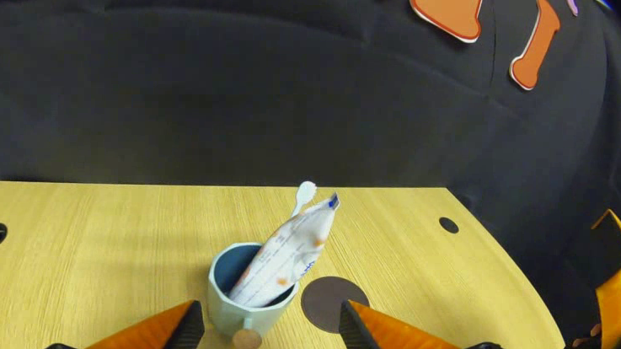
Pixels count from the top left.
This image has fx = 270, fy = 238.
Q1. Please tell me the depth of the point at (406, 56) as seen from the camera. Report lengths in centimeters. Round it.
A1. Approximately 39 cm.

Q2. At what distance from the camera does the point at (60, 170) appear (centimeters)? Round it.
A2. Approximately 32 cm.

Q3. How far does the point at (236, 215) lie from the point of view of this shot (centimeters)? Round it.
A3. Approximately 43 cm.

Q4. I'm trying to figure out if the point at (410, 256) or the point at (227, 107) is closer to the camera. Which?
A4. The point at (227, 107).

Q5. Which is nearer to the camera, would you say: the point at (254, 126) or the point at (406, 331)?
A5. The point at (406, 331).

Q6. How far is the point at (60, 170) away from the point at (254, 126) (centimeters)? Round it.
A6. Approximately 37 cm.

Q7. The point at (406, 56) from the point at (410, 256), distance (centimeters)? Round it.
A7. Approximately 39 cm.

